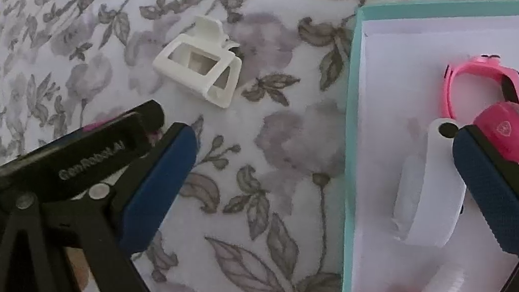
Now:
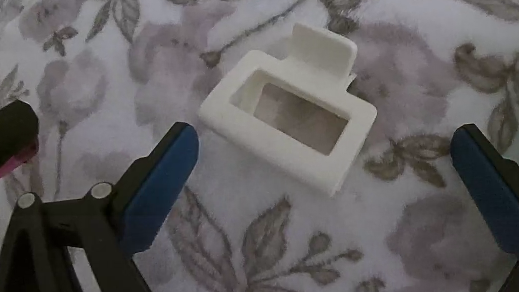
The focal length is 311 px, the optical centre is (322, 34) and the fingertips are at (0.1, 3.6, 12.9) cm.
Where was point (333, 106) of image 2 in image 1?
[214, 55]
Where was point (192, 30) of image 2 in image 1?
[158, 33]
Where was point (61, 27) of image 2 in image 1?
[81, 44]
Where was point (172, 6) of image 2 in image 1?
[147, 21]
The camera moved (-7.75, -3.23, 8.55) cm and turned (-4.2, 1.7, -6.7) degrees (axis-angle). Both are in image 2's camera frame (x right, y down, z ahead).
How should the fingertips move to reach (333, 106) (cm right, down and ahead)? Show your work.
Same point in image 1: (214, 55)
Lens distortion: small
Corrected for the turn = (214, 55) rotated by (4.2, -1.7, 6.7) degrees = (203, 19)
Shift in x = 203 − 333 = -130 px
Pixels from centre = 203 − 322 = -119 px
Depth = (focal length × move right − pixels from centre × move ahead) / shift = (311 × (-7.75) − (-119) × 8.55) / (-130) = (-2410.25 − (-1017.45)) / (-130) = -1392.8 / (-130) = 10.7 cm
Right of the camera = (x − centre x) × depth / focal length = (333 − 322) × 10.7 / 311 = 0.4 cm
Down from the camera = (y − centre y) × depth / focal length = (106 − 34) × 10.7 / 311 = 2.5 cm
From the fingertips = (right, down, depth) − fingertips = (0.4, 2.5, 10.7) − (0.1, 3.6, 12.9) = (0.3, -1.1, -2.2) cm
Between the fingers? maybe
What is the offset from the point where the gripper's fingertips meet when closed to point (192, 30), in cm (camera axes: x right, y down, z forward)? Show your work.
Same point in image 1: (158, 33)
Lens distortion: too large to triangulate
Estimated depth ≈ 14.0 cm
Right of the camera ≈ -6.2 cm
Down from the camera ≈ -0.2 cm
From the fingertips = (right, down, depth) − fingertips = (-6.2, -0.2, 14.0) − (0.1, 3.6, 12.9) = (-6.3, -3.8, 1.1) cm
Between the fingers? no
